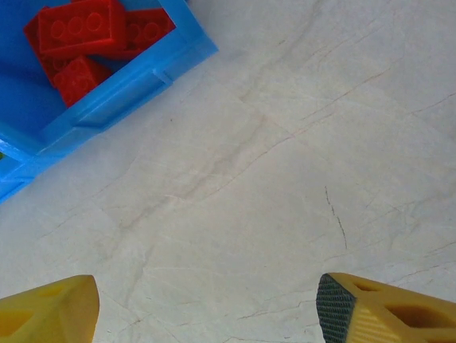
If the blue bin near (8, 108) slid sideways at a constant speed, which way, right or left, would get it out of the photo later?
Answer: right
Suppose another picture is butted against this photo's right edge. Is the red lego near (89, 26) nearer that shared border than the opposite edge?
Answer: no
